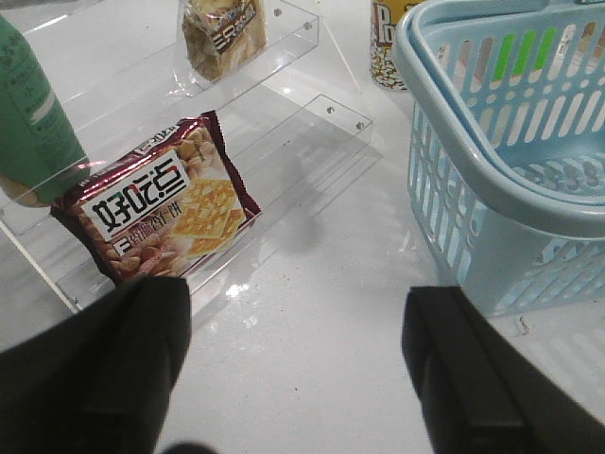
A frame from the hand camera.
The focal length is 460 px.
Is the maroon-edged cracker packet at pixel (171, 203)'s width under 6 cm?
No
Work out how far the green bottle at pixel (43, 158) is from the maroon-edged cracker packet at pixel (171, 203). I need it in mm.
95 mm
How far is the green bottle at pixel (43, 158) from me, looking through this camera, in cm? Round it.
33 cm
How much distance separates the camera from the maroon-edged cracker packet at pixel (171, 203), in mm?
376 mm
